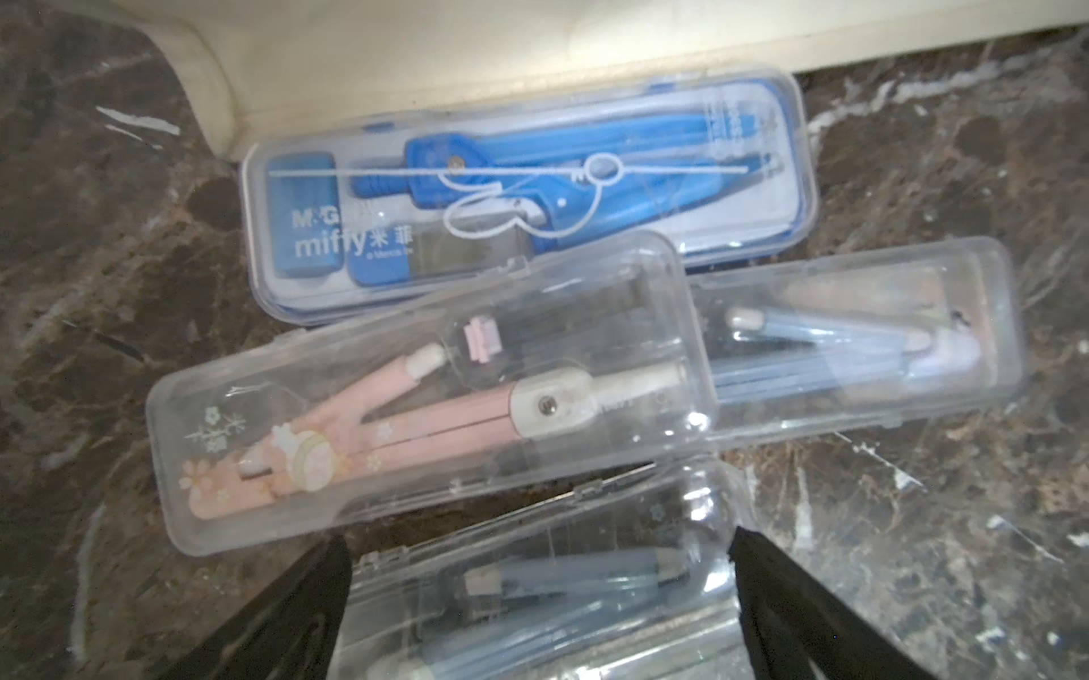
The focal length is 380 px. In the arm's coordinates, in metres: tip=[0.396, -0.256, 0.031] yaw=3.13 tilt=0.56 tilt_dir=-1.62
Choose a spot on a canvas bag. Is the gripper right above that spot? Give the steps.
Canvas bag: at (412, 47)
Spot straight below the gripper: (540, 536)
Error right in the picture ~ -0.032 m
Error up in the picture ~ 0.122 m
Picture right, in the arm's axes = (cos(yaw), sin(yaw)) = (cos(3.13), sin(3.13)) = (-1.000, 0.012)
Picture up, in the arm's axes = (-sin(yaw), cos(yaw)) = (-0.012, -1.000)
Move = error right * picture right + error up * picture up = -0.032 * (-1.000, 0.012) + 0.122 * (-0.012, -1.000) = (0.031, -0.122) m
New position = tip + move = (0.396, -0.256) + (0.031, -0.122) = (0.427, -0.378) m
Distance to move = sqrt(0.031**2 + (-0.122)**2) = 0.126 m
Lined up (within 0.02 m)? 0.126 >= 0.02, so no
